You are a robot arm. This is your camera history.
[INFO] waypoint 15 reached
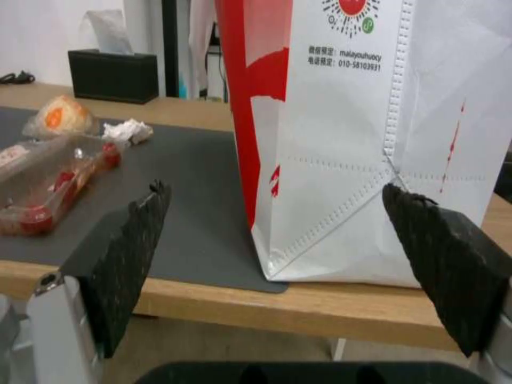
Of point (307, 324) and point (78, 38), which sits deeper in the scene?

Point (78, 38)

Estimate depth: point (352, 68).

209 mm

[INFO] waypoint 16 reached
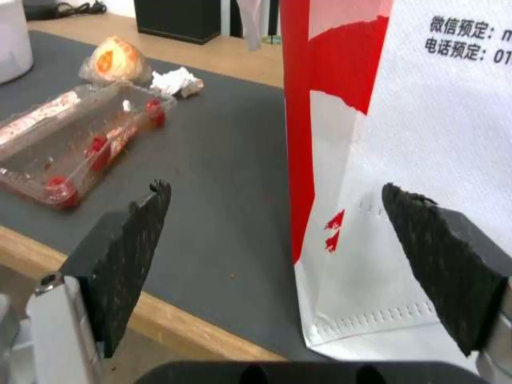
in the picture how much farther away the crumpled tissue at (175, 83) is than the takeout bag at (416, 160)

311 mm

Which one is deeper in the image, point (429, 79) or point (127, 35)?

Point (127, 35)

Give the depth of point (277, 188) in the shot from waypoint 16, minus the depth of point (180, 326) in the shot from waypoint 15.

-864 mm

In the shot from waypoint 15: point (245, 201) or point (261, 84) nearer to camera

Point (261, 84)

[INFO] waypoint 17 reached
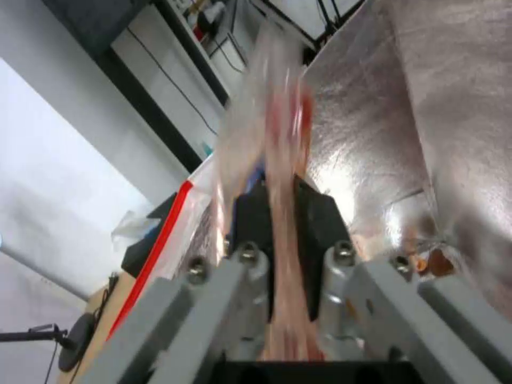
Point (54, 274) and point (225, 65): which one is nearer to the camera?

Point (54, 274)

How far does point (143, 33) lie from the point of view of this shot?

1017 mm

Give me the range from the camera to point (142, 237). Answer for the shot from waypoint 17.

736 mm

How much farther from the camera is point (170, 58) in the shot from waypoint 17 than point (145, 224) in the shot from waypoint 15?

1024 mm

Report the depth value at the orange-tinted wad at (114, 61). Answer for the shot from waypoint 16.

440 mm

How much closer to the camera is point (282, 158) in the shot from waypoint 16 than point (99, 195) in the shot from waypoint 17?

435 mm

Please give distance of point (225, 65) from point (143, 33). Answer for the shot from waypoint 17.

833 mm

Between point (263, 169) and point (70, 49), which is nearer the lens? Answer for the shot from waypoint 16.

Point (263, 169)

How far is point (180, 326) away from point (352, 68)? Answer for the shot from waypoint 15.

1190 mm

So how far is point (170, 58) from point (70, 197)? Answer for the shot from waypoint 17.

593 mm

